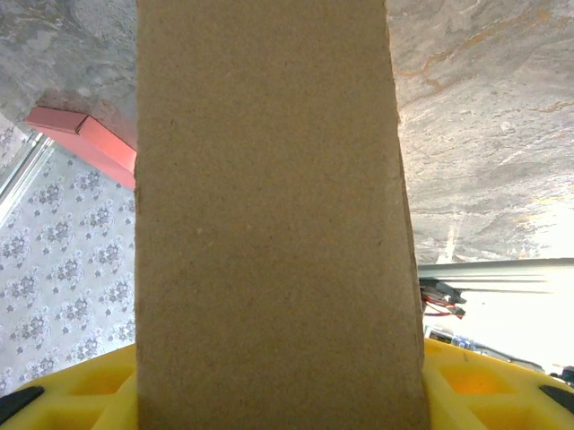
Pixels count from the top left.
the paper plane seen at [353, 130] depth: No paper plane in view
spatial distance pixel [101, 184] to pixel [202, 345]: 851 millimeters
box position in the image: [273, 223]
